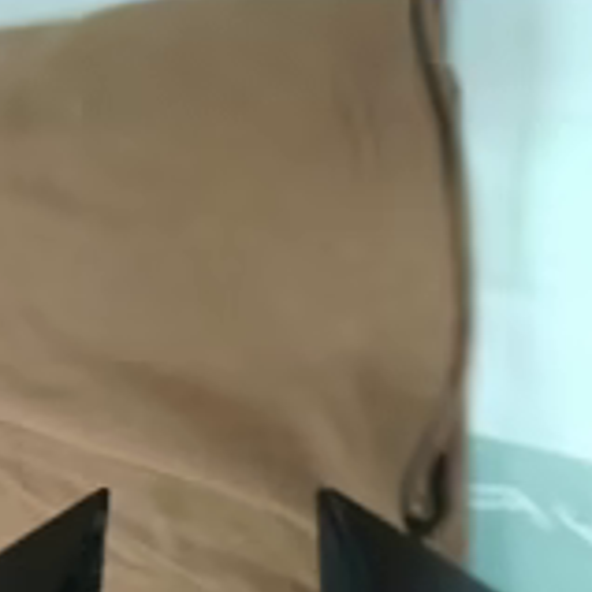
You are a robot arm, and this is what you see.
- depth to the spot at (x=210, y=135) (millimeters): 226
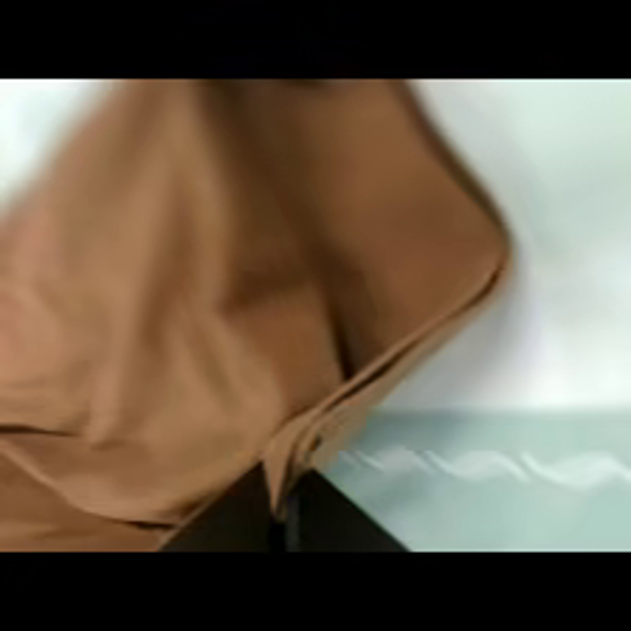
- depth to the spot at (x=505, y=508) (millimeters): 221
